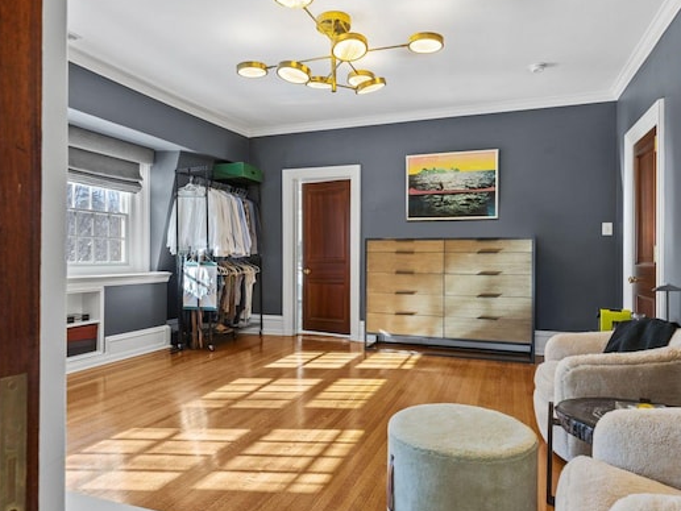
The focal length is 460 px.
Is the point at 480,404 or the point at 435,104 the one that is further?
the point at 435,104

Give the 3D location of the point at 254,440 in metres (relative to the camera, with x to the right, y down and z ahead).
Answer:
(-0.49, 1.05, 2.58)

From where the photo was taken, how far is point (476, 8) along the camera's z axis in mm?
3019

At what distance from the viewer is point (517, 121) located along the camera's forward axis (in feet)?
16.1

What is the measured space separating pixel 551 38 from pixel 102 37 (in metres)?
3.33

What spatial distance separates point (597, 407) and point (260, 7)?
9.61 feet

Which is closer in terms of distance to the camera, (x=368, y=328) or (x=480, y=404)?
(x=480, y=404)

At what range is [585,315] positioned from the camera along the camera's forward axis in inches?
185

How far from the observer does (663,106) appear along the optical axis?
3.02 m

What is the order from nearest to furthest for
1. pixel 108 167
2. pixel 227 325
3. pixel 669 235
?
1. pixel 669 235
2. pixel 108 167
3. pixel 227 325

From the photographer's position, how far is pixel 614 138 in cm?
459

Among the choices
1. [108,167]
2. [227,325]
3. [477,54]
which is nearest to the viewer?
[477,54]

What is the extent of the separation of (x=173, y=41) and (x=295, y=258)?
303cm

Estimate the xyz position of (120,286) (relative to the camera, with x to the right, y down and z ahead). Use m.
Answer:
(-2.18, 0.31, 4.50)

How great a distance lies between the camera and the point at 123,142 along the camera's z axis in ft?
14.9

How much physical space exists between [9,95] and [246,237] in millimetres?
5239

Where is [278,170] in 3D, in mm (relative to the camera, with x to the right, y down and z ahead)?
(-796, -1084, 5878)

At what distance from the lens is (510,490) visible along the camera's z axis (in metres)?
1.51

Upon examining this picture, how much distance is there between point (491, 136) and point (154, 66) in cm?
341

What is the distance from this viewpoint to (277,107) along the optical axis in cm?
506

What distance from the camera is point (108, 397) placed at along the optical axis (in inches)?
131

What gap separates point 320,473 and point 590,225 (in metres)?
3.85

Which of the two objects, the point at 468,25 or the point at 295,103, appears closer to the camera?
the point at 468,25
